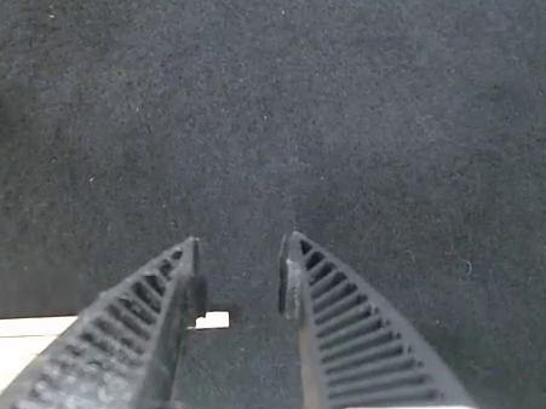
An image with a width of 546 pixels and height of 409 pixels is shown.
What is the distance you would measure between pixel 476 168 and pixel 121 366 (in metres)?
0.143

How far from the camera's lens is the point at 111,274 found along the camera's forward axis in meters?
0.186

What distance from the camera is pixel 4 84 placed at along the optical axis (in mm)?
205

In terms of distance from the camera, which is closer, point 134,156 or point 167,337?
point 167,337

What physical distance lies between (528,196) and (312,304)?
11.3 cm

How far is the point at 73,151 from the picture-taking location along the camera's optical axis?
0.648 ft

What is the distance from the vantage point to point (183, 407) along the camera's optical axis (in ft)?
0.574

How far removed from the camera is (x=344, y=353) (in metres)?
0.099

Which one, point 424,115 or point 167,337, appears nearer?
point 167,337

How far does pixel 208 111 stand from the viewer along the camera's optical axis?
0.199 metres

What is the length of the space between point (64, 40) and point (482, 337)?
0.183 meters

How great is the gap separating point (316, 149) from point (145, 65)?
0.237 ft

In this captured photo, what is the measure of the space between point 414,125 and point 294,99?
4.3 cm

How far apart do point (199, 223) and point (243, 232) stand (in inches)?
0.63

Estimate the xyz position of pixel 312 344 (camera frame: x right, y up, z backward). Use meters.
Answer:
(0.007, -0.025, -0.101)

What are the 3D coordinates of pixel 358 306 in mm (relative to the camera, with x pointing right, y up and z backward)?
(17, -20, -109)

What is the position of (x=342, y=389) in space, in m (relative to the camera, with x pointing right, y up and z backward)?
(0.011, -0.030, -0.090)

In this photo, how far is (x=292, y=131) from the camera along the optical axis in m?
0.197

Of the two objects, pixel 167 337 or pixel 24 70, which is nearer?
pixel 167 337

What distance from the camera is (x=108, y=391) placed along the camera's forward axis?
88 millimetres

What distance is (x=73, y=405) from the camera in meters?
0.085
